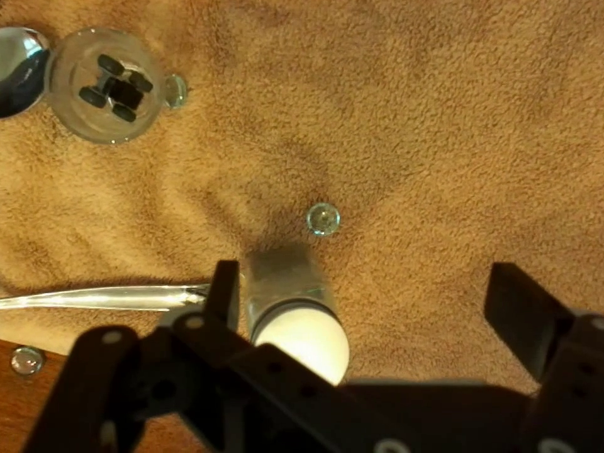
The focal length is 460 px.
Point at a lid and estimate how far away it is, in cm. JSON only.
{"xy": [302, 329], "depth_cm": 19.2}
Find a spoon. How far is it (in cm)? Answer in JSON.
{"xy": [0, 65], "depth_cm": 23.9}
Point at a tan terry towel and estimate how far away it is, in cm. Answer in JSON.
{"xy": [425, 112], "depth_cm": 27.8}
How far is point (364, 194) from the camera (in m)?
0.287
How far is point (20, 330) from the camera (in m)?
0.290
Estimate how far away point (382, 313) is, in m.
0.305
